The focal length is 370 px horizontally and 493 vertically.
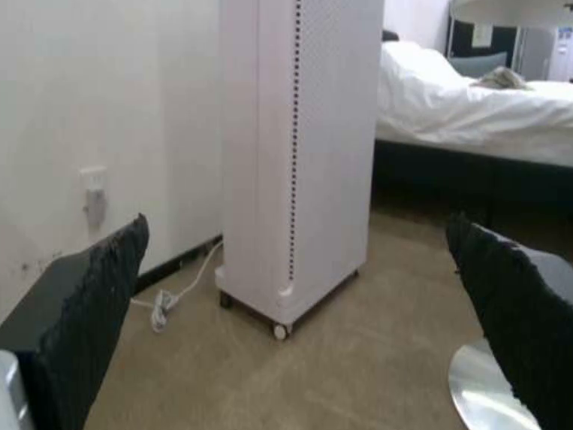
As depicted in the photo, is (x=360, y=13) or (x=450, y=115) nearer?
(x=360, y=13)

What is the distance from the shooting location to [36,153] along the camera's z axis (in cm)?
104.6

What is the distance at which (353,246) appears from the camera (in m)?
1.436

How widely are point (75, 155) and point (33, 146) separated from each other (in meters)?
0.123

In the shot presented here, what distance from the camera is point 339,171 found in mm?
1252

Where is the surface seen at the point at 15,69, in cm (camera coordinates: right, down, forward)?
(-75.1, -30.2, 97.2)

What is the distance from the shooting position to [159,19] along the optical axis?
131.2cm

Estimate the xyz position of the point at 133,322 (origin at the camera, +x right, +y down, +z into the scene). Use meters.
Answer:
(-0.527, 0.277, 1.216)

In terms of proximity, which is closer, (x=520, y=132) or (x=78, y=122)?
(x=78, y=122)

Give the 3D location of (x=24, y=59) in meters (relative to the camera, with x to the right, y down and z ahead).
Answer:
(-0.734, -0.326, 0.986)

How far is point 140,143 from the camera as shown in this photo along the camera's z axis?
132.4 cm

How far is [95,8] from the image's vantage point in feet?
3.677

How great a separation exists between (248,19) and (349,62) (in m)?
0.353

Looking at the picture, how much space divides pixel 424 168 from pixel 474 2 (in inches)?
55.13

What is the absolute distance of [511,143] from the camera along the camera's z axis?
1825 millimetres

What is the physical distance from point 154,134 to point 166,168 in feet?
0.382

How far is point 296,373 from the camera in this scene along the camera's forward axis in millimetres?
1056

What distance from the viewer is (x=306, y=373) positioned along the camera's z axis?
1.052m

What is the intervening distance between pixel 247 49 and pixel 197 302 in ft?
2.316

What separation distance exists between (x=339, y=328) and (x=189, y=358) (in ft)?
1.647

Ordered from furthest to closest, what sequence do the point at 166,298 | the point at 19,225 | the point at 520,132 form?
the point at 520,132 > the point at 166,298 > the point at 19,225

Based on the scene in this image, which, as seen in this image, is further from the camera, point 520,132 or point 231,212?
point 520,132

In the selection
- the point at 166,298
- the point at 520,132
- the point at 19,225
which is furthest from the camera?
the point at 520,132
